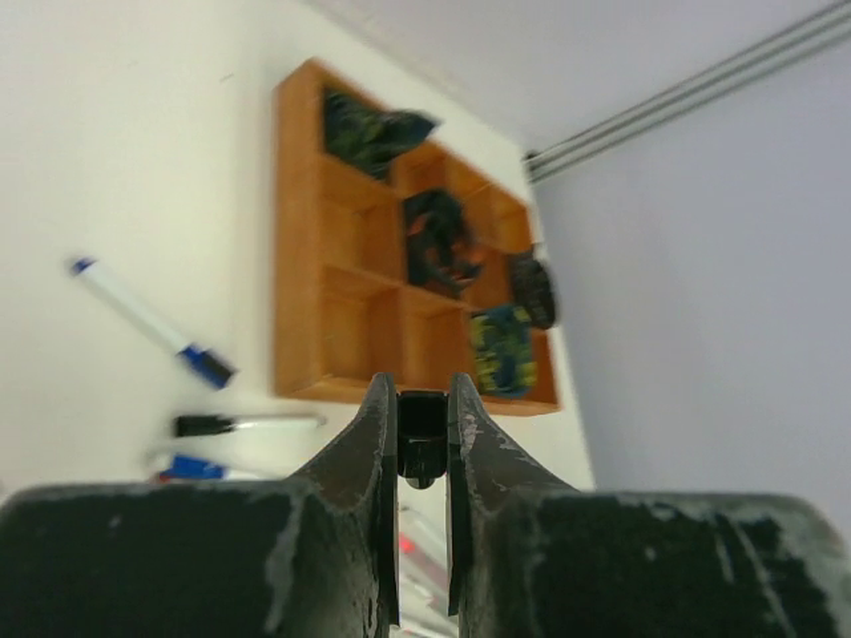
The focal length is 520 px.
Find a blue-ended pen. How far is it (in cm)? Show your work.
Location: (87, 269)
Edges: (75, 261), (228, 380)
Apparent size = sqrt((228 - 75)^2 + (380 - 261)^2) = 194 px
Actual size: about 10.4 cm
Distance from the camera = focal length * actual size / apparent size = 520 * 10.4 / 194 = 27.9 cm
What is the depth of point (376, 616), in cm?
7.4
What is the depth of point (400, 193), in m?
0.44
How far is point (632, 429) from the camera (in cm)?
74.6
